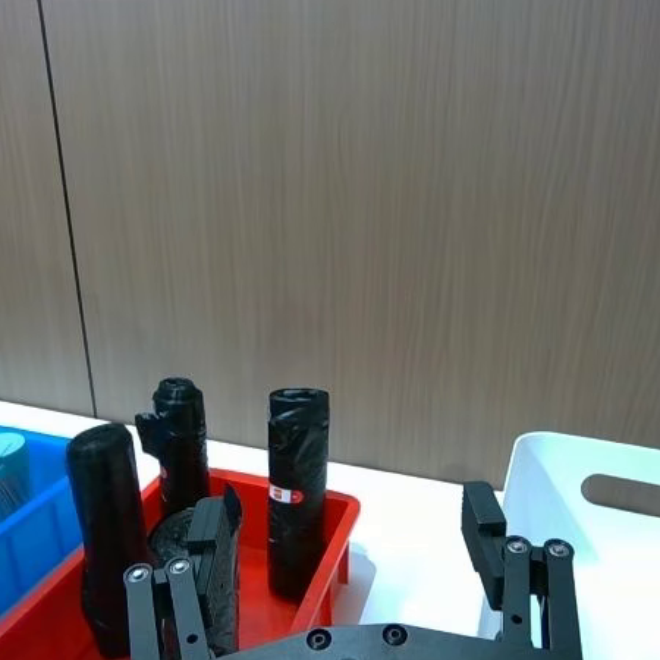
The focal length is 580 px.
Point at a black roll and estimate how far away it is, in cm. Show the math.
Pixel: (297, 409)
Edges: (270, 495), (323, 495)
Size in pixels = 323 - 270 = 53 px
True size: about 4.0 cm
Depth = focal length * true size / size in pixels = 580 * 4.0 / 53 = 43.8 cm
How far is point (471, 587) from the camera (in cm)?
47.6
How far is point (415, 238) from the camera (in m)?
0.558
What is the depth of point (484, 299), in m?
0.556
